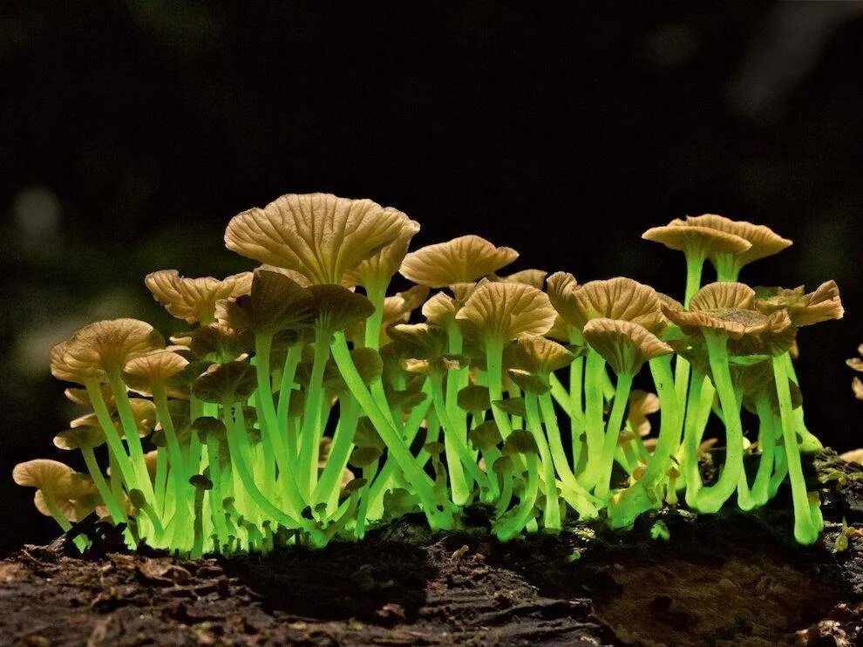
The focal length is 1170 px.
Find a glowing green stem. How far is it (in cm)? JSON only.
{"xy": [390, 435], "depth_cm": 12.8}
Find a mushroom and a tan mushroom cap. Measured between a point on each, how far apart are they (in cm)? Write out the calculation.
Mushroom: at (103, 368), depth: about 12.8 cm
Tan mushroom cap: at (315, 234), depth: about 12.1 cm
Difference in the image plane: about 2.8 cm
Depth difference = 12.8 - 12.1 = 0.7 cm
Distance = sqrt(difference in the image plane^2 + depth difference^2) = sqrt(2.8^2 + 0.7^2) = 2.9 cm
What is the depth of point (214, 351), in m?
0.125
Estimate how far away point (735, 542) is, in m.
0.128
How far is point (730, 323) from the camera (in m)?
0.119
